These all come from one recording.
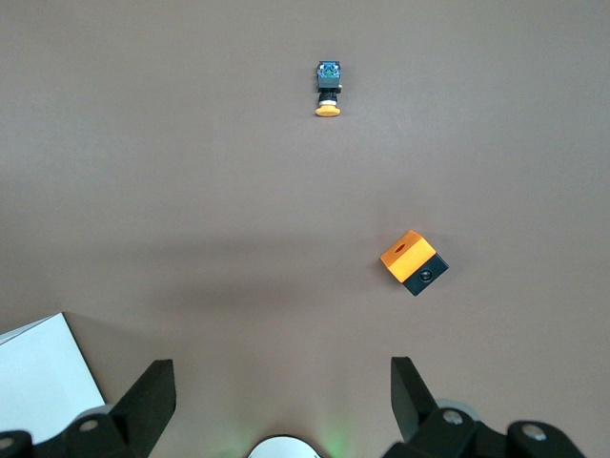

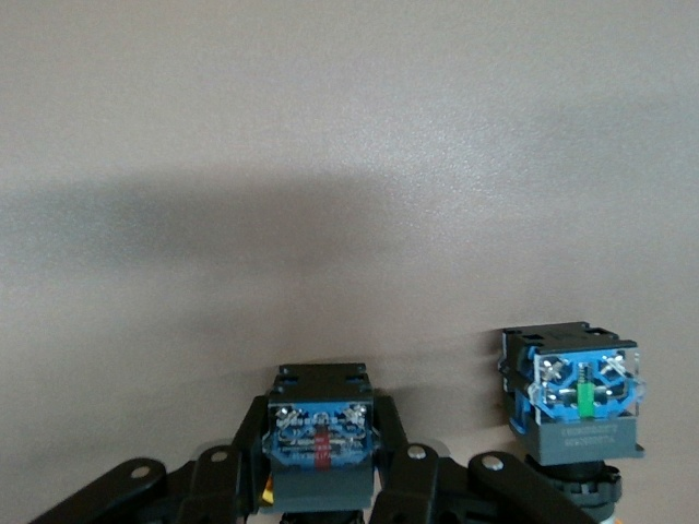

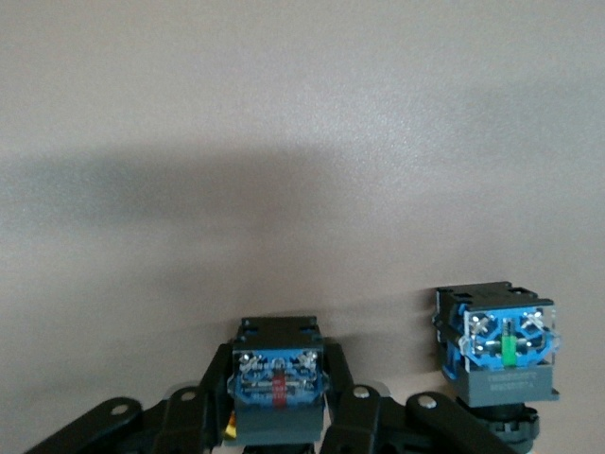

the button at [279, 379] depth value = 13 centimetres
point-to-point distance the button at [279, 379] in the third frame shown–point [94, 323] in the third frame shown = 8 centimetres
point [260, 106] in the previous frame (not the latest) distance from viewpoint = 14 centimetres
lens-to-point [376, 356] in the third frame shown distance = 16 centimetres
